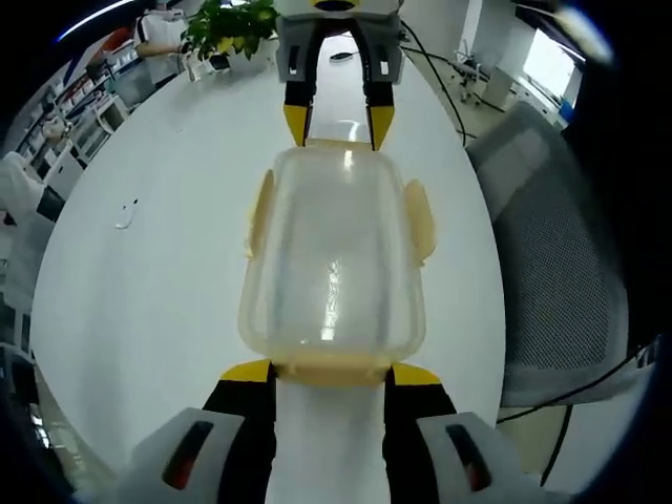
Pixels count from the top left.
How much depth separates the big office table at (156, 284) from point (459, 105)? (Unit: metres)
1.82

How much depth separates point (503, 249) from point (248, 82)? (Unit: metres)
0.18

How much depth separates point (308, 437) from point (236, 116)? (Unit: metres)
0.20

How much depth separates point (303, 166) from point (250, 130)? (Unit: metres)
0.13

